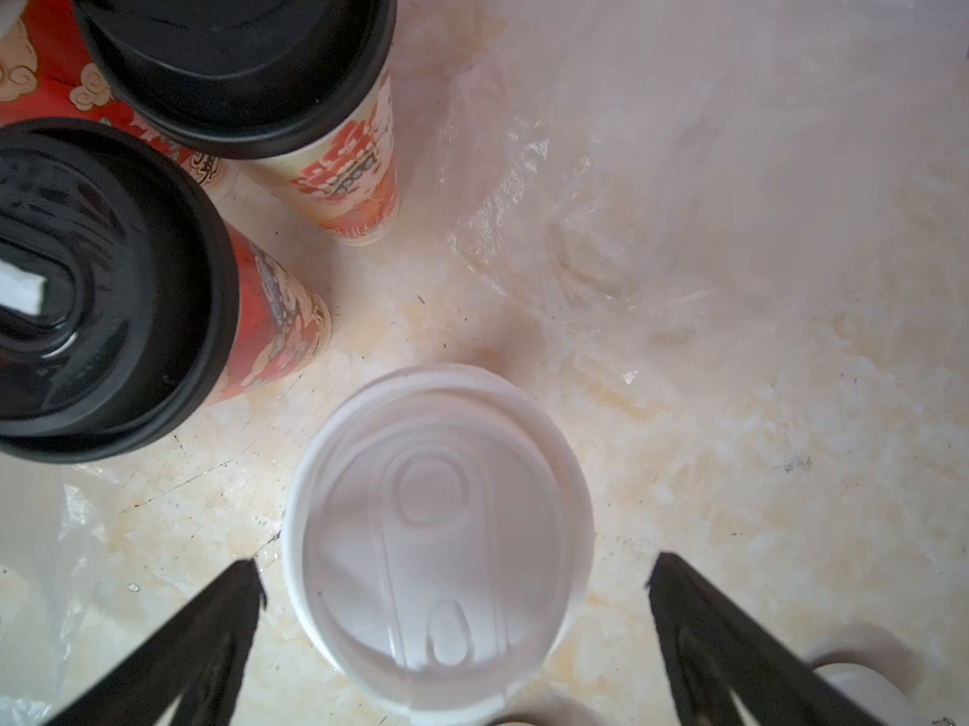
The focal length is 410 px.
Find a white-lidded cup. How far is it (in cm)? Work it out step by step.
Pixel: (436, 530)
Edge pixels: (317, 434), (560, 642)
Apparent size = sqrt((560 - 317)**2 + (642 - 434)**2) = 320 px
Actual size ~ 8.4 cm
Depth = focal length * actual size / apparent size = 410 * 8.4 / 320 = 10.8 cm
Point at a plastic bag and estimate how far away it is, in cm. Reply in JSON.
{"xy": [658, 157], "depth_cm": 29.3}
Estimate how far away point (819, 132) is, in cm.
29.8
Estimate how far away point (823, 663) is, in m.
0.298
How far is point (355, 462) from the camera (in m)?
0.106
